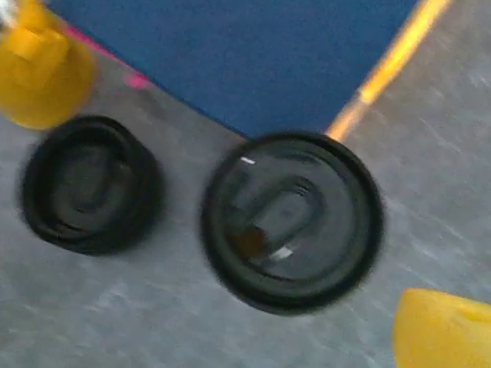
Q: Would 'it's to the right of the loose black lid' be a correct hint for locating the takeout coffee in this photo?
[a] no
[b] yes
A: [b] yes
Q: If a torch held at the camera lights two identical objects, which ends up lit more strongly, the loose black lid or the takeout coffee?
[a] the loose black lid
[b] the takeout coffee
A: [b] the takeout coffee
Q: If the camera faces along -z, as in OpenGL, which would have the larger z coordinate, the loose black lid or the takeout coffee?
[a] the loose black lid
[b] the takeout coffee
A: [b] the takeout coffee
Q: If the takeout coffee and the loose black lid were packed into a tray keeping their left-to-right order from the photo, which end would the loose black lid go in, left or right?
[a] right
[b] left
A: [b] left
